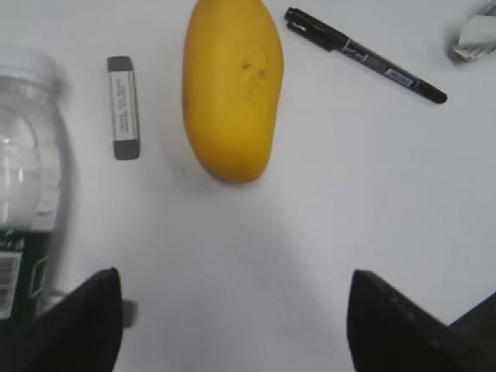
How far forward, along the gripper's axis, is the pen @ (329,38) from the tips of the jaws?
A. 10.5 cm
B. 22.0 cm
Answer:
B
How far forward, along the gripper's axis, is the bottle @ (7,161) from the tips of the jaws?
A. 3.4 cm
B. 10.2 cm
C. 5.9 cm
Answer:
B
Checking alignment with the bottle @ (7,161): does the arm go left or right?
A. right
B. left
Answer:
B
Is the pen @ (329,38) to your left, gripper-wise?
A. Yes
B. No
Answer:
B
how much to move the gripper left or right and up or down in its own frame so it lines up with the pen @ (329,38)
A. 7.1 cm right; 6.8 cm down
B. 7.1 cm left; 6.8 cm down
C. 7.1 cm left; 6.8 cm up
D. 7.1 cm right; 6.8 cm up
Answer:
D
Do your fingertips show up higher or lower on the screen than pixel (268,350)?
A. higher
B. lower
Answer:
A
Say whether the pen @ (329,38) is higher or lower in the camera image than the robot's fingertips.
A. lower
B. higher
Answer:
B
